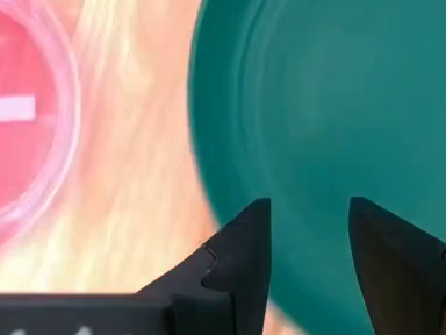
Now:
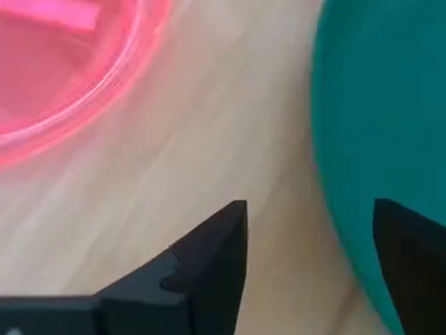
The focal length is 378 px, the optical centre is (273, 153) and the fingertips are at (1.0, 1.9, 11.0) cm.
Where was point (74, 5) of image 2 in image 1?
[15, 99]
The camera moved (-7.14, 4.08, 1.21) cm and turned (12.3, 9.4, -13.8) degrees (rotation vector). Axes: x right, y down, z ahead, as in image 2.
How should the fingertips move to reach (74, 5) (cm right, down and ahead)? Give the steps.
Same point in image 1: (15, 99)
Lens distortion: small
Corrected for the turn = (15, 99) rotated by (-12.3, -9.4, 13.8) degrees = (-65, 104)
Parallax in x = -65 - 74 = -139 px
Pixels from centre = -65 - 273 = -338 px
Depth = (focal length · move right - pixels from centre · move ahead) / parallax = (378 · (-7.14) - (-338) · 1.21) / (-139) = (-2698.92 - (-408.98)) / (-139) = -2289.94 / (-139) = 16.5 cm
Right of the camera ≈ -8.8 cm
Down from the camera ≈ -6.6 cm
Offset = (right, down, depth) - fingertips = (-8.8, -6.6, 16.5) - (1.0, 1.9, 11.0) = (-9.8, -8.5, 5.5) cm
Is that point where the fingertips would close? no
